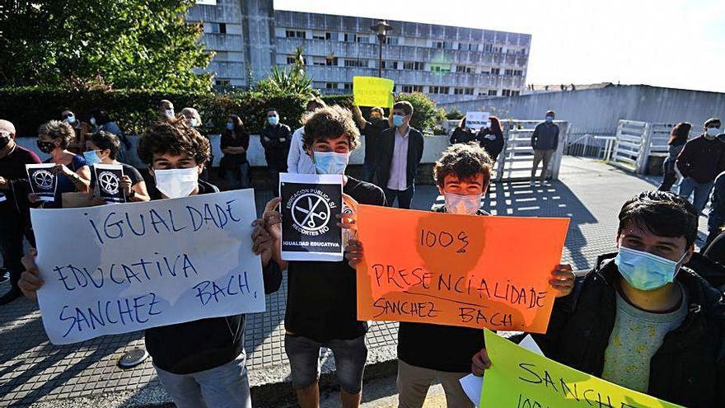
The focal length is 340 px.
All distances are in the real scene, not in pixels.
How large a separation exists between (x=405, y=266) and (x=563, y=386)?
79 cm

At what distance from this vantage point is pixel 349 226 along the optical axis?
1.74 m

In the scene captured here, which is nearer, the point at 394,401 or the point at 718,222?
the point at 394,401

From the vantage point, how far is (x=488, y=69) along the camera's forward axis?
162 feet

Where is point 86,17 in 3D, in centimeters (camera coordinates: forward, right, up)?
(1155, -932, 628)

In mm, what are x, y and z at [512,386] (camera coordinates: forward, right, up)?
(1347, 591, -716)

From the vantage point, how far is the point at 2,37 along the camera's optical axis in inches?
429

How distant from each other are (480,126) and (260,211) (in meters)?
5.52

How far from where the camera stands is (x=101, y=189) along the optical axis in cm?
263

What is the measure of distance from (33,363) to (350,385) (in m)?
2.75

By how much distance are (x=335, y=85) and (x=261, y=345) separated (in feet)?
143

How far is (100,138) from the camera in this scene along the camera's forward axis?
3.50 metres

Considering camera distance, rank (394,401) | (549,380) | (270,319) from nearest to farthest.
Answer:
(549,380)
(394,401)
(270,319)

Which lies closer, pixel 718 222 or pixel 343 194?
pixel 343 194

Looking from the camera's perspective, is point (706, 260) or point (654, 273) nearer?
point (654, 273)

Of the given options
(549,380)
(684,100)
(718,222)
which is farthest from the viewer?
(684,100)

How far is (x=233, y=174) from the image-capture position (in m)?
7.34

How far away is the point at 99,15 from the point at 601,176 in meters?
17.7

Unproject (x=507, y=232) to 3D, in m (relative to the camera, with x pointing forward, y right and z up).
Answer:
(1.57, 0.66, -0.13)

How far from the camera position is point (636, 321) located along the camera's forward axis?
138 cm

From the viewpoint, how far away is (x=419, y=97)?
36.4ft

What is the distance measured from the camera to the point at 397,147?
17.7ft

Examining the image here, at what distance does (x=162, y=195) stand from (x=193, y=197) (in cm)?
31
